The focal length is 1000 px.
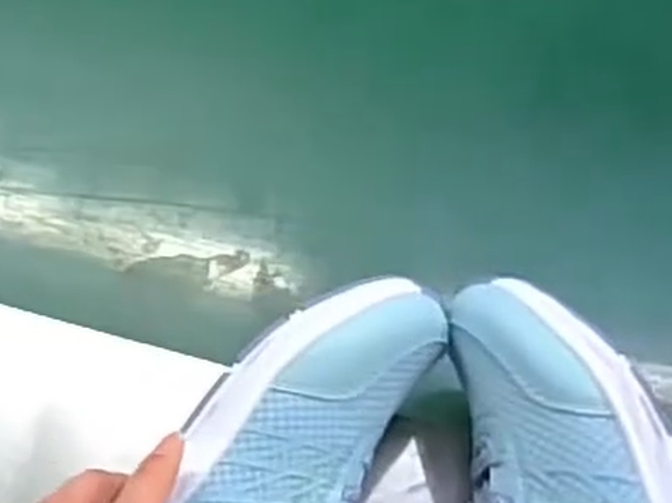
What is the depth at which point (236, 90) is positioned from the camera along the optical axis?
0.606m

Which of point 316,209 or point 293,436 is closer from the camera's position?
point 293,436

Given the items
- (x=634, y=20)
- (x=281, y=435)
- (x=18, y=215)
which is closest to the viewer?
(x=281, y=435)

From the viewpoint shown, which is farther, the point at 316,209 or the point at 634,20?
the point at 634,20

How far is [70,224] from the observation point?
0.541 metres

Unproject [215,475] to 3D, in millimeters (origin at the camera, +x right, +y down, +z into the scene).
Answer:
(-47, 86, 382)

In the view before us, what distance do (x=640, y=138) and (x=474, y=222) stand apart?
0.381 ft

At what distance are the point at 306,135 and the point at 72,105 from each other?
14.4cm

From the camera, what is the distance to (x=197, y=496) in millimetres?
378

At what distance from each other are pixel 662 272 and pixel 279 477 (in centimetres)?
26.4

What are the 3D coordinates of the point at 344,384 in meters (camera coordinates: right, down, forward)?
(0.002, 0.053, 0.406)

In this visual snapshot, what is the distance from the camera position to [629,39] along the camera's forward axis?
2.148 ft

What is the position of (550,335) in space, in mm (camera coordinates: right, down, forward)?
(84, 33, 425)

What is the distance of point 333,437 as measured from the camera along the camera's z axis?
1.327ft

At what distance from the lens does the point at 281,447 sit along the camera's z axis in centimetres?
39.3

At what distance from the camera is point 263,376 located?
1.298 feet

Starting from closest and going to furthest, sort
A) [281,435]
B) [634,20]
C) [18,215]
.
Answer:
[281,435]
[18,215]
[634,20]

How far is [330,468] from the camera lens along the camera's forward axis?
1.325 feet

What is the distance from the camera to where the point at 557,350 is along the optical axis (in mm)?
421

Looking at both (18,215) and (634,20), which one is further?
(634,20)

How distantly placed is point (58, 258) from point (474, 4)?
1.032 ft

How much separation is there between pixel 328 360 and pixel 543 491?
0.094 m

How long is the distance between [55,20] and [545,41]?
0.311 metres
